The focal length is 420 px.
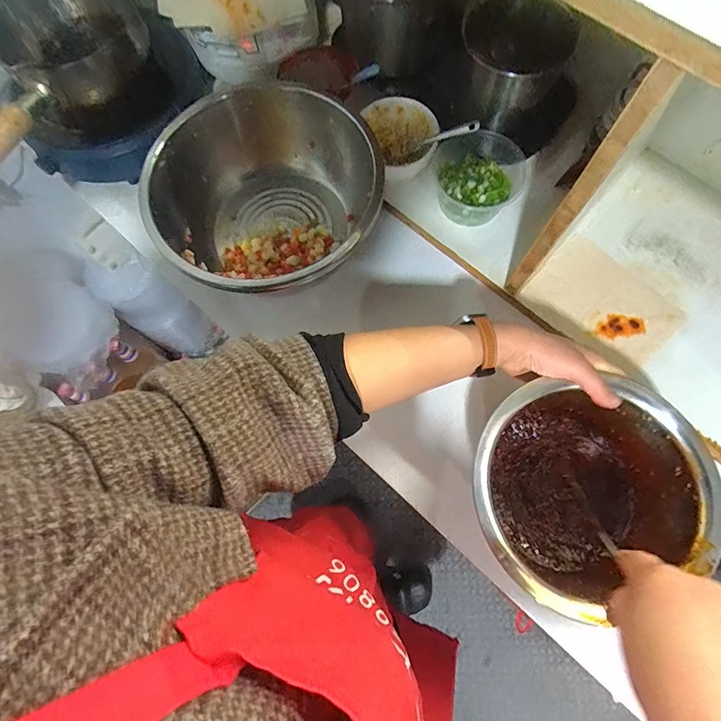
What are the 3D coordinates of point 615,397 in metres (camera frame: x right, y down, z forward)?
(0.238, 0.034, 0.396)

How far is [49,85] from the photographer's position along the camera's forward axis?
0.467 m

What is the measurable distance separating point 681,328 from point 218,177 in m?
0.625

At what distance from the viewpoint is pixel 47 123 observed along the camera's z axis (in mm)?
531

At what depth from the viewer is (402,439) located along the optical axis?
50.2cm

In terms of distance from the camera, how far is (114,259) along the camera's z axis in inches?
33.66

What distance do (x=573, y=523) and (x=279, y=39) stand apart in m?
0.673

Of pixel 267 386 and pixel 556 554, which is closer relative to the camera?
pixel 267 386

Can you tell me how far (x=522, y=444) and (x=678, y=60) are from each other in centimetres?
34.7

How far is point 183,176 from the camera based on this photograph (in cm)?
55.6

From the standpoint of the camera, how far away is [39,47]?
0.533 meters

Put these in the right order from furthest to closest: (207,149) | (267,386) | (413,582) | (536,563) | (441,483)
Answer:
(413,582), (207,149), (441,483), (536,563), (267,386)

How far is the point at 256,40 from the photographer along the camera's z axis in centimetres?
52.3

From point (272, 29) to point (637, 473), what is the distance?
25.96 inches

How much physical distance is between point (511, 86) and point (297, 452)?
51.1 centimetres

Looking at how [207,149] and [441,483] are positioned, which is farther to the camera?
[207,149]

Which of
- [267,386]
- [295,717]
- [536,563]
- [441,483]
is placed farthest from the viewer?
[441,483]

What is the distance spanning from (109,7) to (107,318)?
578 millimetres

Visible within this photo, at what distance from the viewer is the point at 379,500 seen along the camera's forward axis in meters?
1.344

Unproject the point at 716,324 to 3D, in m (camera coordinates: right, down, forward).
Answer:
(0.434, -0.043, 0.517)

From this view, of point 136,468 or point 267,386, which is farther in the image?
point 267,386

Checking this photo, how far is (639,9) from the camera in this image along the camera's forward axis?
0.768 ft

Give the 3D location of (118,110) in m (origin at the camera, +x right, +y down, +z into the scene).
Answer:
(-0.297, -0.306, 0.520)
